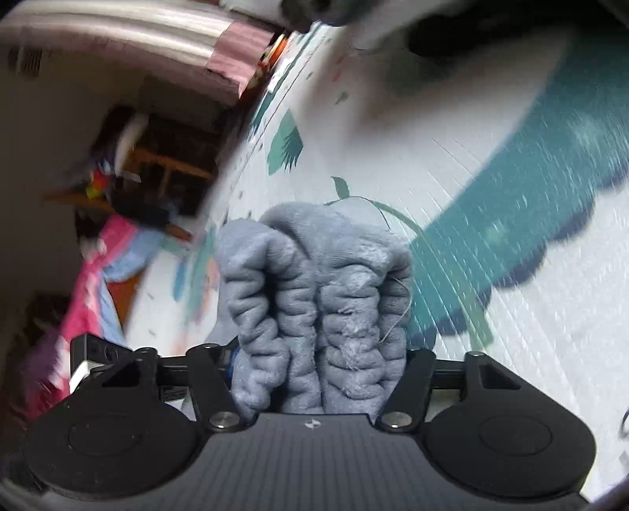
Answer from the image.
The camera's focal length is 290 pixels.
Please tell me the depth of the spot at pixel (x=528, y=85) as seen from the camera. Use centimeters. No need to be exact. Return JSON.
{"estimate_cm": 10}
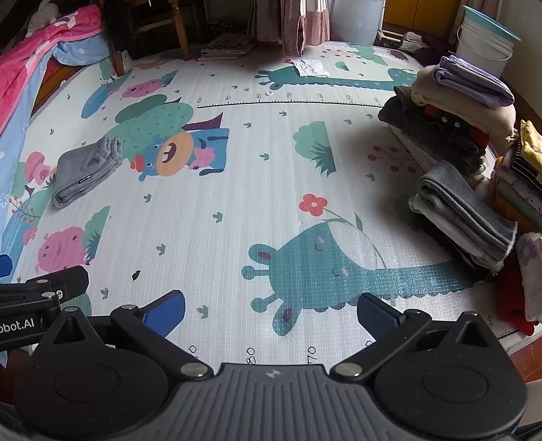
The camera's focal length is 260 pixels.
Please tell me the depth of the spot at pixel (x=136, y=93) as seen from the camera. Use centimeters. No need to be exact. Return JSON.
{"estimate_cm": 85}
